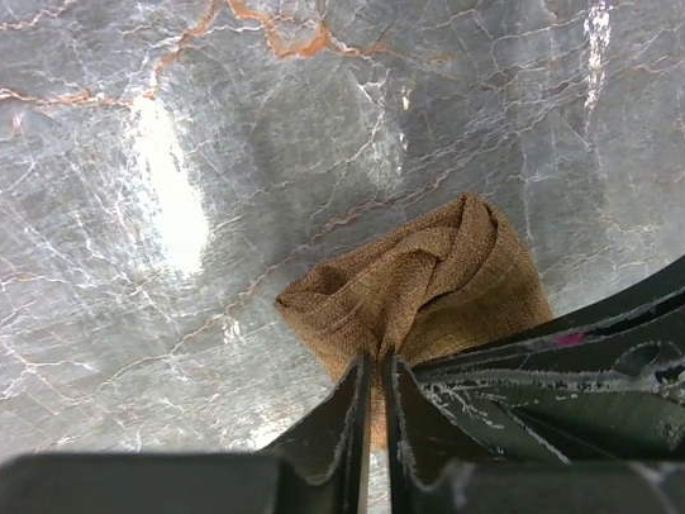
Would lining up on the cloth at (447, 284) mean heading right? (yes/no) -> yes
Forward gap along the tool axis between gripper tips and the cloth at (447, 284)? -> 1.7 centimetres
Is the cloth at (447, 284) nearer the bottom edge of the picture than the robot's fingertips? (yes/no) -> no
